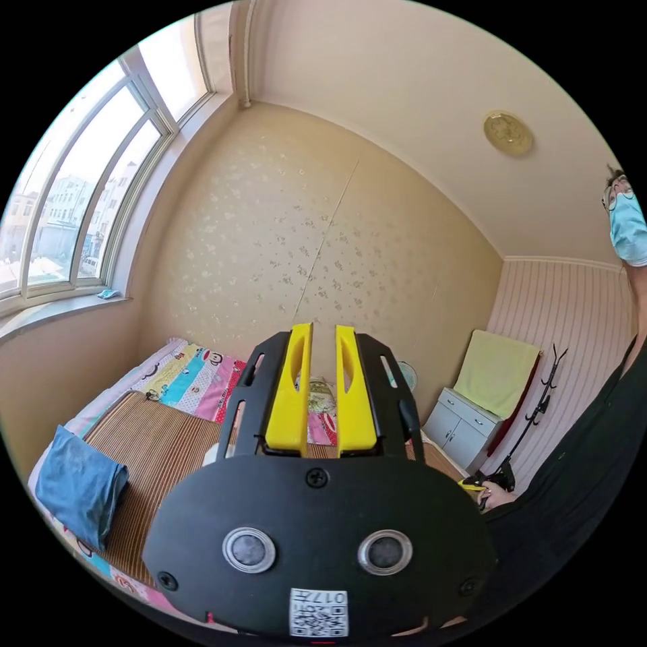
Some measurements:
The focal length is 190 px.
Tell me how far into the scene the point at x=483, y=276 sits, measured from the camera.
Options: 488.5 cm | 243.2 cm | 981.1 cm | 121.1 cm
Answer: 243.2 cm
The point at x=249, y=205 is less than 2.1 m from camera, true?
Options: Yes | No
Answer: Yes
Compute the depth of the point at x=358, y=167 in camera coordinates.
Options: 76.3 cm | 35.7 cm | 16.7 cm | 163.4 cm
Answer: 163.4 cm
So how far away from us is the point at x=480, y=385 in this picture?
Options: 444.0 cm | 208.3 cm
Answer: 208.3 cm
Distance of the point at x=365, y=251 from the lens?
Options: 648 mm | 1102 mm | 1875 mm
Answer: 1875 mm
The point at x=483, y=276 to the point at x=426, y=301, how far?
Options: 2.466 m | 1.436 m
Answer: 1.436 m
